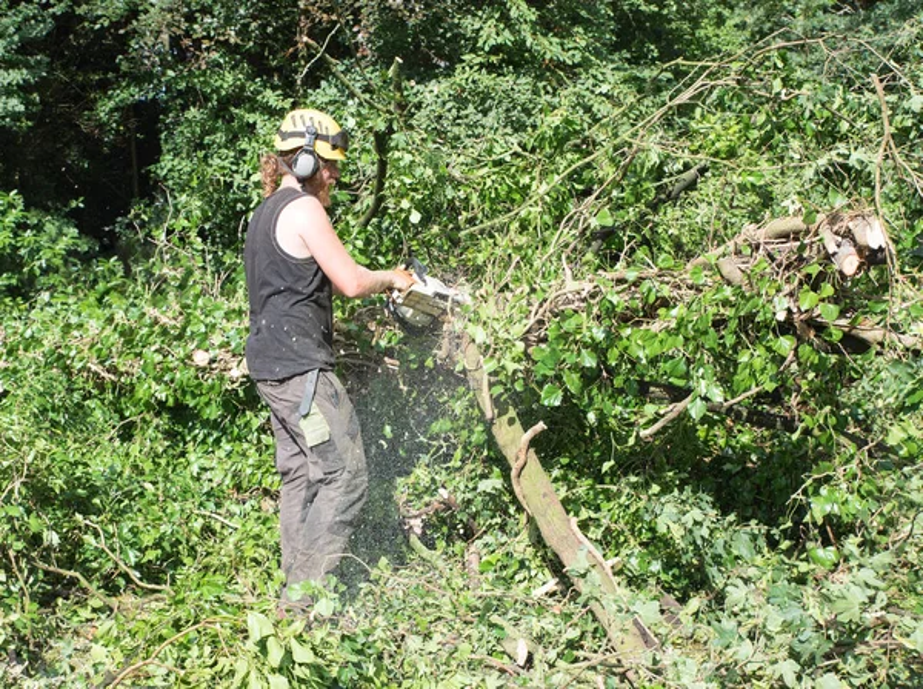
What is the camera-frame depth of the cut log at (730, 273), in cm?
368.0
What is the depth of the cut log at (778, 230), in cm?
361.1
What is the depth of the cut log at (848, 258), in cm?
340.6
